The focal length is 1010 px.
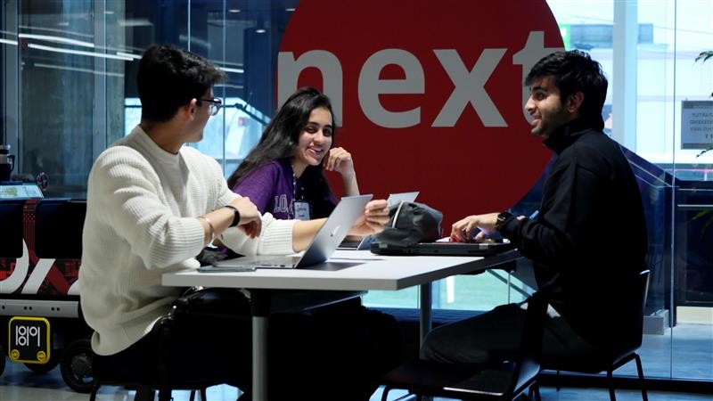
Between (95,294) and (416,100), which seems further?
(416,100)

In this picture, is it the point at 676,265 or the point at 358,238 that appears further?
the point at 676,265

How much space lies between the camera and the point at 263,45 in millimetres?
5348

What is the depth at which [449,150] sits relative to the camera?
4.96 metres

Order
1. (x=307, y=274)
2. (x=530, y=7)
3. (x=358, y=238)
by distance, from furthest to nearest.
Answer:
(x=530, y=7)
(x=358, y=238)
(x=307, y=274)

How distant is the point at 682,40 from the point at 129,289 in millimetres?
3421

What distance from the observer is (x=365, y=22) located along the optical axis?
5066 millimetres

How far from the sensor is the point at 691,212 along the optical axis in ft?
16.2

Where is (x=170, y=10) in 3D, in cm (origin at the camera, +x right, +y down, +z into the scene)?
(-102, -104, 551)

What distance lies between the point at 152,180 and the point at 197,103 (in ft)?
0.86

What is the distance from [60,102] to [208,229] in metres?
3.68

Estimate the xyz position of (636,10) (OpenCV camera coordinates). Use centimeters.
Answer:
(138, -93, 495)

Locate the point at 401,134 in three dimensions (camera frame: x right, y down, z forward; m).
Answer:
(0.22, -0.33, 5.00)

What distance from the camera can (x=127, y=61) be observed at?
5664 mm

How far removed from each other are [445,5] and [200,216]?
8.63 ft

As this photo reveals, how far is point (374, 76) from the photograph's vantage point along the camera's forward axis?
503 cm

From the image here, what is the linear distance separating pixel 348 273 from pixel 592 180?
28.9 inches

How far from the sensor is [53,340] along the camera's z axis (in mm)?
4562

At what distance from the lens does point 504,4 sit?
4.92 m

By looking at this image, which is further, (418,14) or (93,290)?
(418,14)

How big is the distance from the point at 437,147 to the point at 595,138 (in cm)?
228

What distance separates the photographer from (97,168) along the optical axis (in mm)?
2385

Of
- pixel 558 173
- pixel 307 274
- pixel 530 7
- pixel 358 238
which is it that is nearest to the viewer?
pixel 307 274
